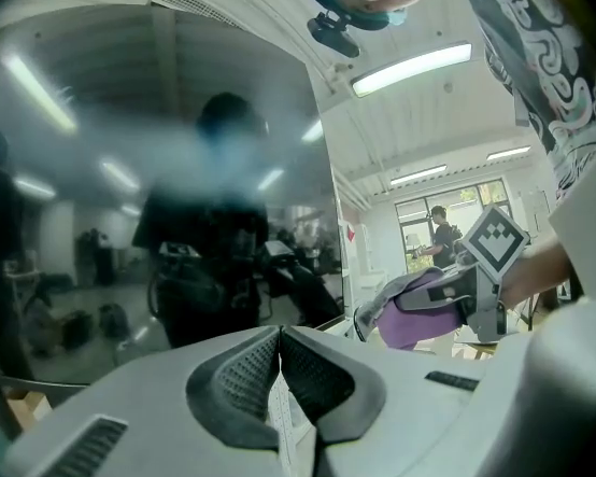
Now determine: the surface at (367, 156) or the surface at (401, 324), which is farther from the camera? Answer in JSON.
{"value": "surface at (367, 156)"}

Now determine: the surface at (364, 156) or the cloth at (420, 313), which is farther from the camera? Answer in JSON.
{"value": "surface at (364, 156)"}

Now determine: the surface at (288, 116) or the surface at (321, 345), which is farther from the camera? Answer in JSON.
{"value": "surface at (288, 116)"}

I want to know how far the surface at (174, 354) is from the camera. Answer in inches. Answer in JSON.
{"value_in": 2.1}

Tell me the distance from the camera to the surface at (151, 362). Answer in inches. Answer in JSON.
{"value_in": 1.7}

